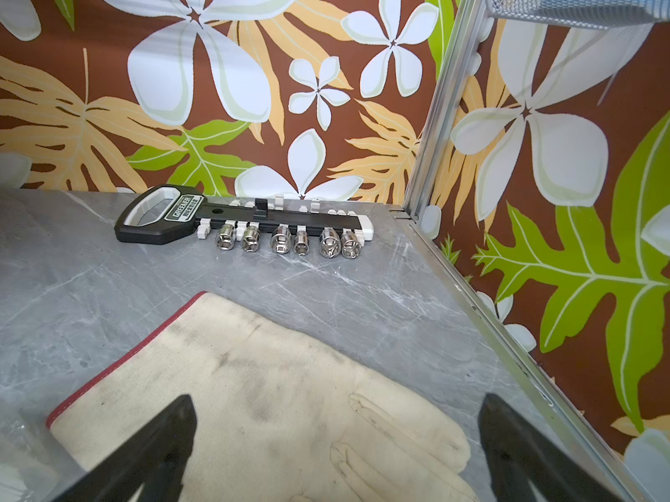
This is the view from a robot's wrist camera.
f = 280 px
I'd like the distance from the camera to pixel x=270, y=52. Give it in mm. 392 mm
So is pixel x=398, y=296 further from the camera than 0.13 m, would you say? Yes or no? yes
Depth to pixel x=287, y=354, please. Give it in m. 0.217 m
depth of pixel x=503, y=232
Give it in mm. 378 mm
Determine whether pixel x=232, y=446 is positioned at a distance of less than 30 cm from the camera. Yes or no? yes
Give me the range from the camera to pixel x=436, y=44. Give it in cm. 43.3 cm
